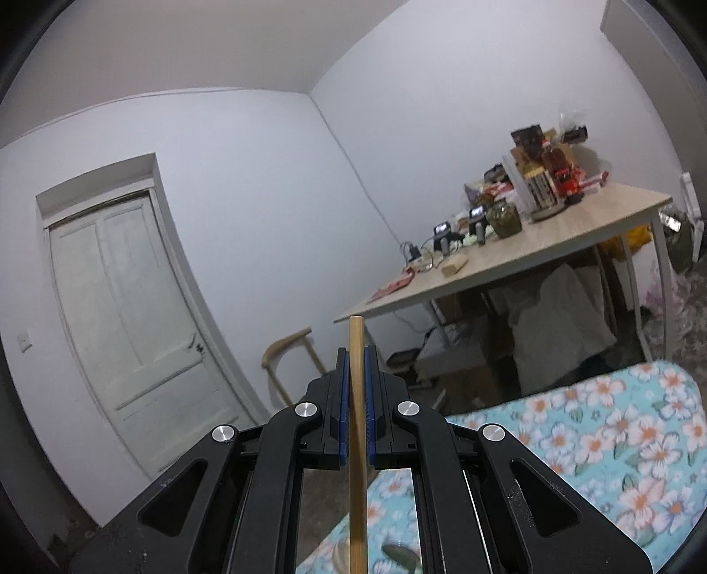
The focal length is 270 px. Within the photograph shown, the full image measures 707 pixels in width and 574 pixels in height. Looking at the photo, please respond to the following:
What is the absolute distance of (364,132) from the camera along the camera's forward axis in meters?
2.10

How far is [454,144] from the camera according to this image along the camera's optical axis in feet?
5.55

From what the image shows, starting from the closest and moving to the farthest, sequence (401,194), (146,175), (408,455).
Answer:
(408,455)
(146,175)
(401,194)

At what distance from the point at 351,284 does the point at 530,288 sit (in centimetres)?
116.1

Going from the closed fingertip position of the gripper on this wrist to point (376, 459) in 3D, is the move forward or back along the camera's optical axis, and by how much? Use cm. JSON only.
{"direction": "back", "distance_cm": 6.4}

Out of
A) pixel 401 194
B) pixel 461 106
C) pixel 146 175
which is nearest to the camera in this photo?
pixel 146 175

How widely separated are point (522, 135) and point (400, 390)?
1.59m

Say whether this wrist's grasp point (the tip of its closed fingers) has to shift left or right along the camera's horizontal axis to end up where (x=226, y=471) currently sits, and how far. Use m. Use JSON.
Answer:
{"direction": "left", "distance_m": 0.034}

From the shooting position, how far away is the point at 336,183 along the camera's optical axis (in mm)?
2118

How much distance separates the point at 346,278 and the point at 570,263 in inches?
55.38

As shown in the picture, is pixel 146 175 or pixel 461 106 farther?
pixel 461 106

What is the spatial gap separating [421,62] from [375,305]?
1.94 metres

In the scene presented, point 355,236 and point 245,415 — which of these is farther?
point 355,236

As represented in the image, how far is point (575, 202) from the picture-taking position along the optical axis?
75.0cm

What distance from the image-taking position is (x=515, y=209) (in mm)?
851

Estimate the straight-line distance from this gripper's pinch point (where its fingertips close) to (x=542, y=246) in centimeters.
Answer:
63.2

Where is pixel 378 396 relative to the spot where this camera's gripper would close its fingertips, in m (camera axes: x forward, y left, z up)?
(-0.046, -0.005, 0.002)

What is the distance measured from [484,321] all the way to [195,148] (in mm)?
1948

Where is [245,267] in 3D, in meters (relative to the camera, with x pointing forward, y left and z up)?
(1.404, 0.643, 0.128)

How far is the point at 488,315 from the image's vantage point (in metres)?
1.16

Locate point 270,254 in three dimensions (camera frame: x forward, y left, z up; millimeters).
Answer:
(1532, 538, 214)

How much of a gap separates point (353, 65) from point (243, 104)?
104.7 cm

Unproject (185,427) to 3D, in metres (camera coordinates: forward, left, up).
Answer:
(1.129, 0.975, -0.760)

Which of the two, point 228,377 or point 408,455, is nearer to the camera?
point 408,455

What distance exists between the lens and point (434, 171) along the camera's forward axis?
1878 millimetres

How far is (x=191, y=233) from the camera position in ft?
4.05

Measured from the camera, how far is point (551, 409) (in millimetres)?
341
